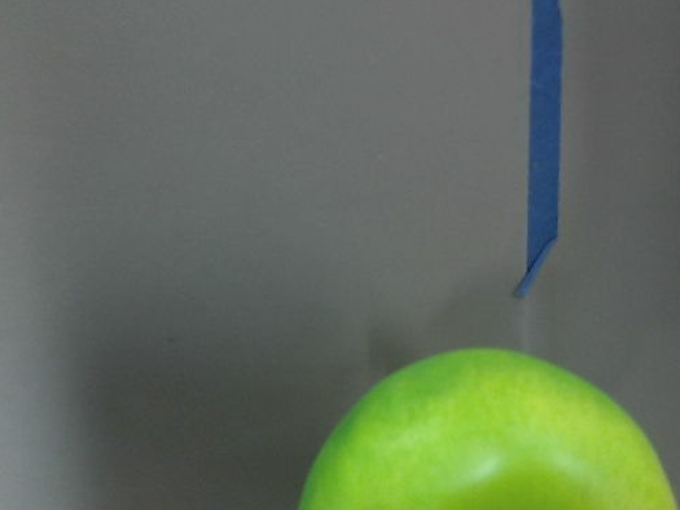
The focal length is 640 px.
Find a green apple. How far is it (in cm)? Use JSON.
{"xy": [485, 495], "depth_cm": 11.5}
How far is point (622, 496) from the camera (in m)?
0.121
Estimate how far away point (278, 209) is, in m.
0.190
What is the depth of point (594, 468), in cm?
12.0
